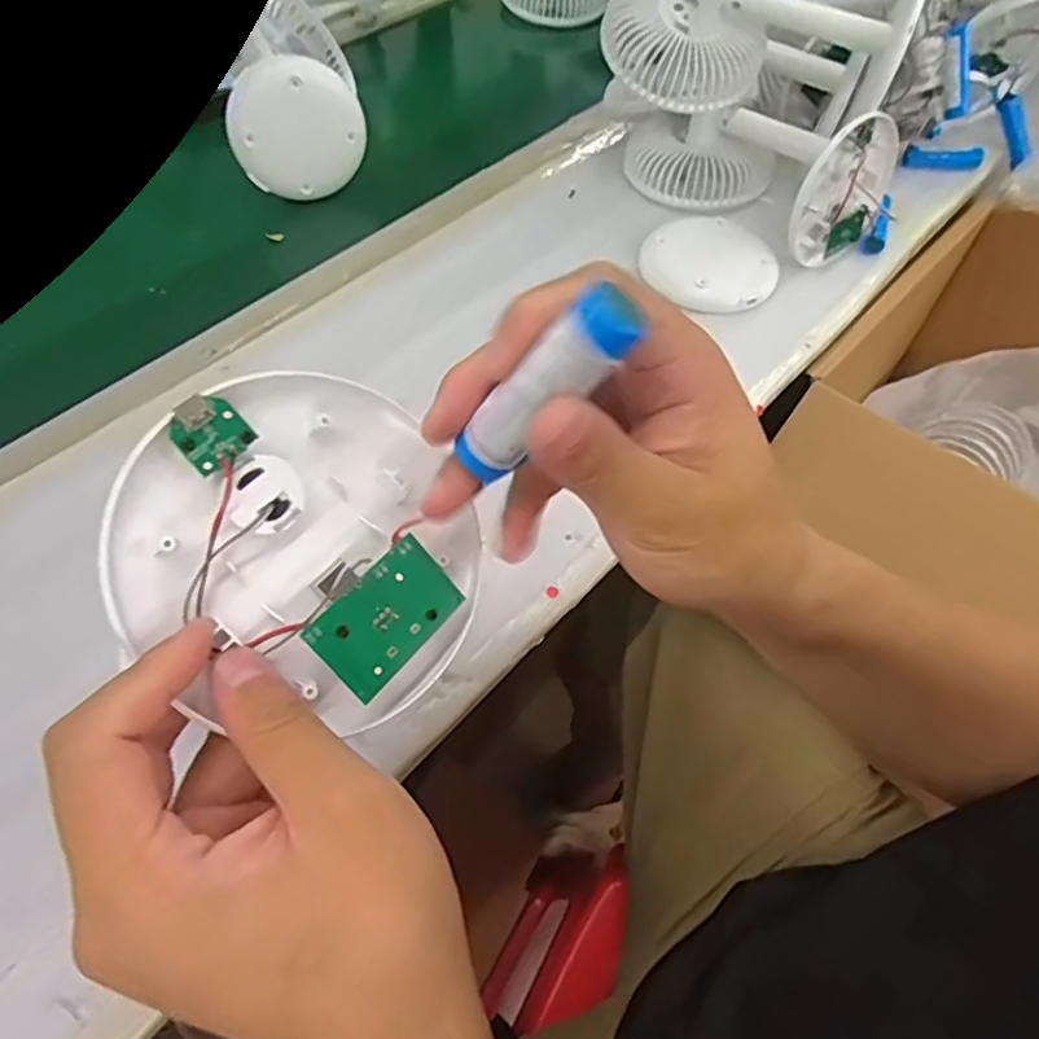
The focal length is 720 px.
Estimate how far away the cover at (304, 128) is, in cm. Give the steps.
Edges: (297, 55), (297, 201)
Actual span ≈ 12.2 cm
Span in the image = 201 - 55 = 146 px
Distance = focal length * actual span / span in the image = 720 * 12.2 / 146 = 60.2 cm
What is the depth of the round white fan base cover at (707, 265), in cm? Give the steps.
Edges: (636, 266), (779, 267)
Actual span ≈ 11.4 cm
Span in the image = sqrt((779 - 636)^2 + (267 - 266)^2) = 143 px
Distance = focal length * actual span / span in the image = 720 * 11.4 / 143 = 57.4 cm
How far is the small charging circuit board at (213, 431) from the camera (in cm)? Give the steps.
Edges: (182, 402), (235, 461)
Actual span ≈ 2.2 cm
Span in the image = sqrt((235 - 182)^2 + (461 - 402)^2) = 79 px
Distance = focal length * actual span / span in the image = 720 * 2.2 / 79 = 20.1 cm
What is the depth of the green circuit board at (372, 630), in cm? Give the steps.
Edges: (332, 671), (442, 567)
Actual span ≈ 4.6 cm
Span in the image = sqrt((442 - 332)^2 + (671 - 567)^2) = 151 px
Distance = focal length * actual span / span in the image = 720 * 4.6 / 151 = 21.9 cm
